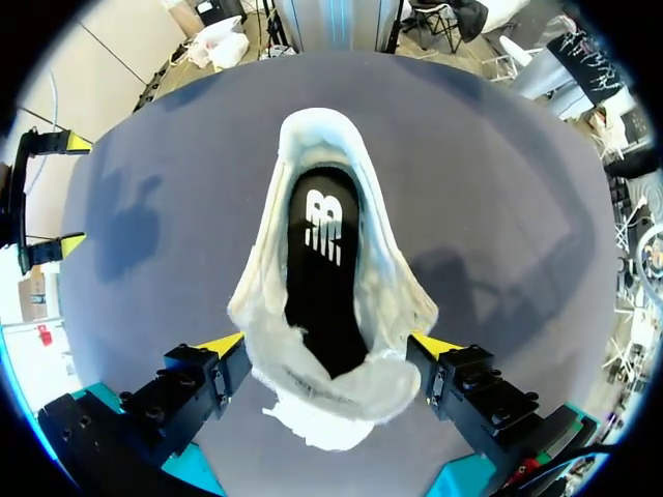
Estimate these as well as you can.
### The surface at (456, 133) or the white shoe located at (332, 310): which one is farther away from the camera?
The surface at (456, 133).

### Would the black insole located at (320, 260) be farther from the viewpoint than the surface at (441, 205)?
No.

### Let me know the depth of the surface at (403, 91). Answer in inches.
8.6 inches.

### What's the depth of the surface at (194, 261) in this frame (inches)?
8.8 inches.

### Report the depth value at the surface at (218, 110). Answer in inches.
9.2 inches.

### Please tell me the depth of the surface at (150, 315) as seen from the camera. Answer in inches.
8.9 inches.

### The surface at (366, 128) — depth (inches)?
8.6 inches.

### Measure the straight-line distance from the surface at (366, 128) to the black insole located at (320, 260). Answer in inches.
6.4 inches.

